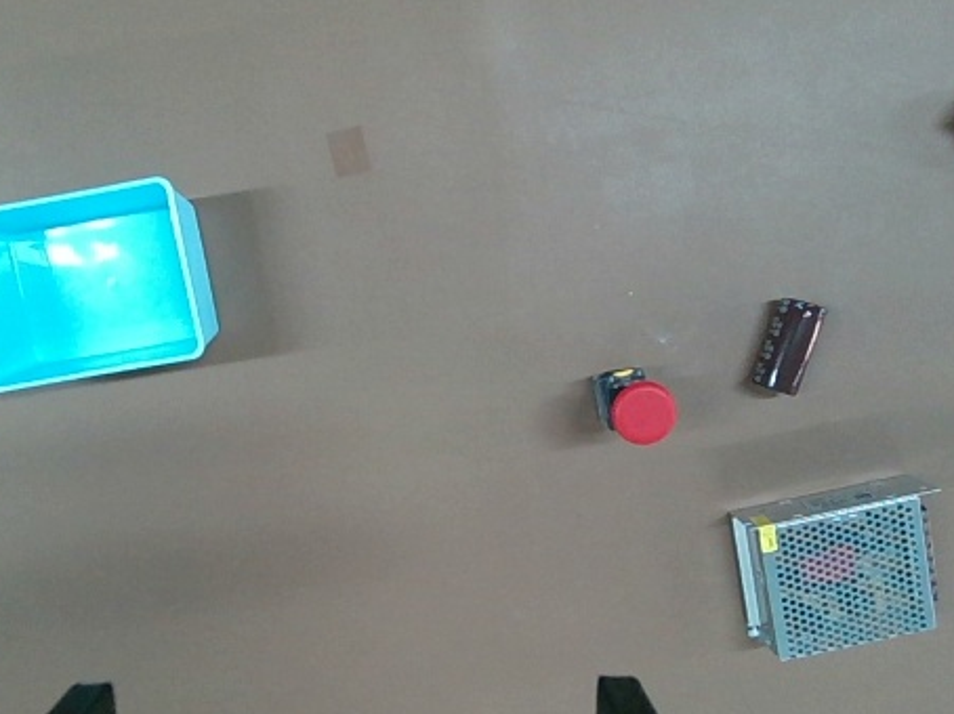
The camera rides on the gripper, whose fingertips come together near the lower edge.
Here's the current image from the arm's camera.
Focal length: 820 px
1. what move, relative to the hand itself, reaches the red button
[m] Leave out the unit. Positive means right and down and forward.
[0.149, -0.026, 0.326]
